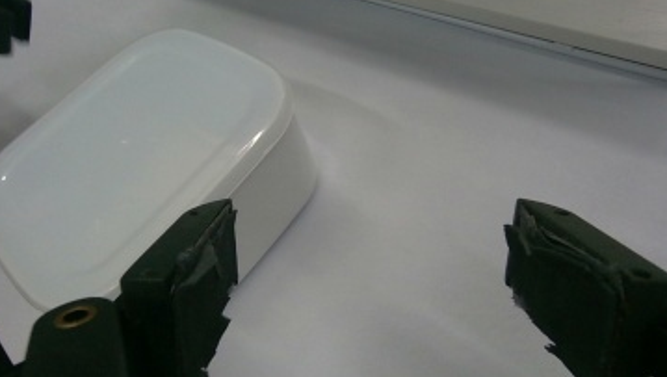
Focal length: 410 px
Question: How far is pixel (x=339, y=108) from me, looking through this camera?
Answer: About 9.4 in

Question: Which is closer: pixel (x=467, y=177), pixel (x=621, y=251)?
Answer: Pixel (x=621, y=251)

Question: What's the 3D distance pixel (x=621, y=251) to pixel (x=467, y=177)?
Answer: About 4.9 in

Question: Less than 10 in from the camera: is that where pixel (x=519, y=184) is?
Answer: Yes

